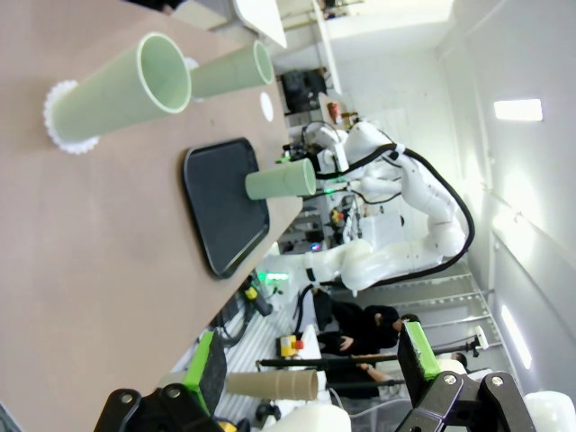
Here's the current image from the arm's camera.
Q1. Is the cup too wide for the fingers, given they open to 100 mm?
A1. no

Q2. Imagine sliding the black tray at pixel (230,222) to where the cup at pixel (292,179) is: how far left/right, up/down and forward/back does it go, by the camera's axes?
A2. 137 mm to the right; 99 mm up; 34 mm forward

